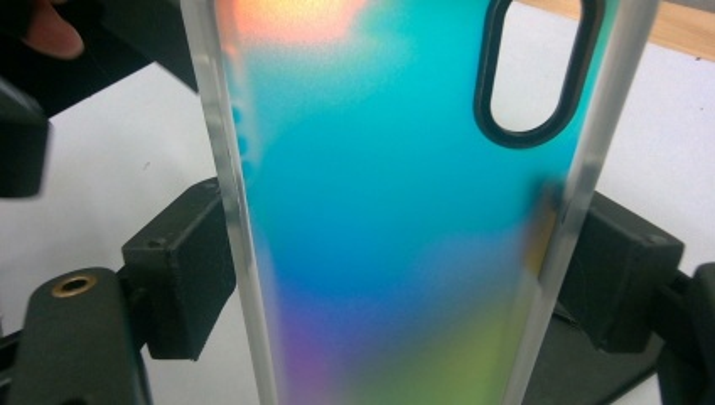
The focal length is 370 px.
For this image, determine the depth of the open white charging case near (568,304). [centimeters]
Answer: I'd need a view that shows the open white charging case, and this one doesn't.
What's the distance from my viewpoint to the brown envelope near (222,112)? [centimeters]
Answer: I can't tell, because I don't see any brown envelope.
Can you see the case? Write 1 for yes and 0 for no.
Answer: 1
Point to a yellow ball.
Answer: I don't see a yellow ball.
